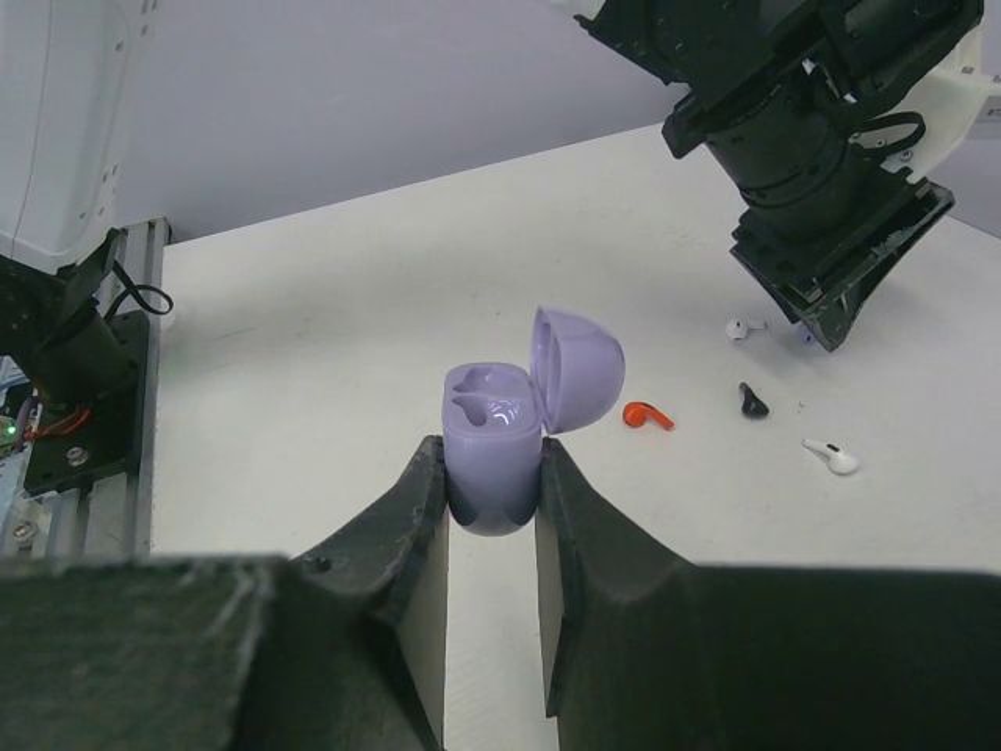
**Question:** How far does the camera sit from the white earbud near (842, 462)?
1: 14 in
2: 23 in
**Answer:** 1

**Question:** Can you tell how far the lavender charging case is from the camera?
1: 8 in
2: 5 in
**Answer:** 2

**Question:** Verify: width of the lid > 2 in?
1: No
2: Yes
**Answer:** 1

